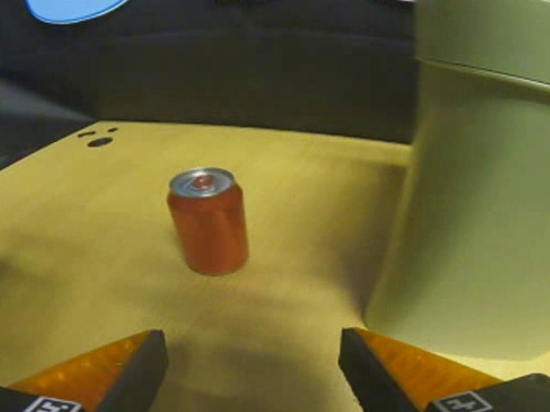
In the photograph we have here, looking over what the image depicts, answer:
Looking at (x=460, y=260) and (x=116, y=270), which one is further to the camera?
(x=116, y=270)

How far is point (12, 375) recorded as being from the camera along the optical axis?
0.551 ft

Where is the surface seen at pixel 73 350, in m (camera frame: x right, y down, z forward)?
(-0.164, 0.132, 0.207)

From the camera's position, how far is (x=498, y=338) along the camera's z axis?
0.169 metres

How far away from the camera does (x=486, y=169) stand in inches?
4.41

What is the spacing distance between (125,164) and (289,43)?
0.355 meters

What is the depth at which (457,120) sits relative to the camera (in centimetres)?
10.9

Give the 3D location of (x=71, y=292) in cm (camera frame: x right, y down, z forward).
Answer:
(-19.6, 9.2, 26.6)

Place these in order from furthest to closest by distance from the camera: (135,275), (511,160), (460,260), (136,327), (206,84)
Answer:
(206,84), (135,275), (136,327), (460,260), (511,160)

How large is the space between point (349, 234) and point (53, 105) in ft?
2.516

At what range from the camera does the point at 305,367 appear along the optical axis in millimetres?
211

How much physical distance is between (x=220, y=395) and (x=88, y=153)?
567 millimetres

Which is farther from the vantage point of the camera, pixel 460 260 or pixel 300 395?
pixel 300 395

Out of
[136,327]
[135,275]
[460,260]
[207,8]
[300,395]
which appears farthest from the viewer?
[207,8]

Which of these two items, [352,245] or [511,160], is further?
[352,245]

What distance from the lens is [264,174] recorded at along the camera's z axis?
0.477m

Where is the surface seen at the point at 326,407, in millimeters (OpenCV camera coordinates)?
(38, 152, 181)

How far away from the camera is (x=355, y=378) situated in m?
0.118

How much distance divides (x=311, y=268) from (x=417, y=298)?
0.141 m

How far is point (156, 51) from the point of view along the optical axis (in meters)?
0.537

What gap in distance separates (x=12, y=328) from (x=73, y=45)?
62.3 centimetres

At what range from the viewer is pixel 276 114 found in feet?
1.986

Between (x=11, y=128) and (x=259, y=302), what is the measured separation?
85.9 cm
